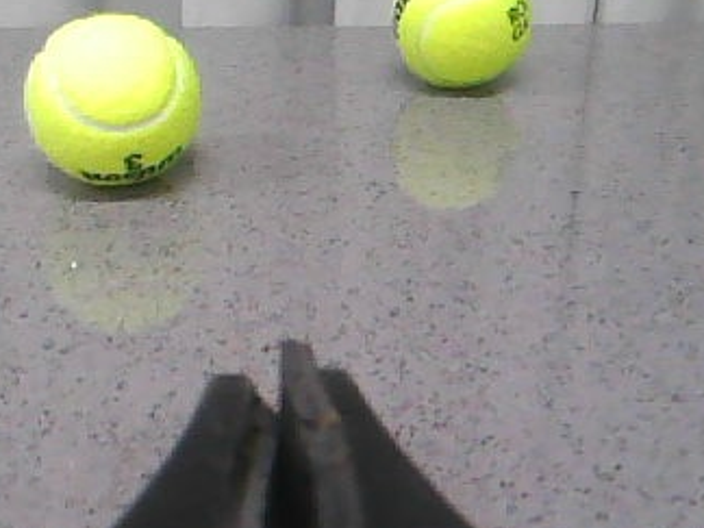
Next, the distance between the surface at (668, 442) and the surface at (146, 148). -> 21.2 centimetres
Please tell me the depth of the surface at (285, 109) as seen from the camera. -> 50.2 centimetres
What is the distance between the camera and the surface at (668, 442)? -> 27.9 centimetres
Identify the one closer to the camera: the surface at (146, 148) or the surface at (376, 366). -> the surface at (376, 366)
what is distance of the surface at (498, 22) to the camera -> 50.2 centimetres
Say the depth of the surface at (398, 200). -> 40.9 centimetres
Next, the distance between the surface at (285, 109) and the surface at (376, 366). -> 22.5 centimetres
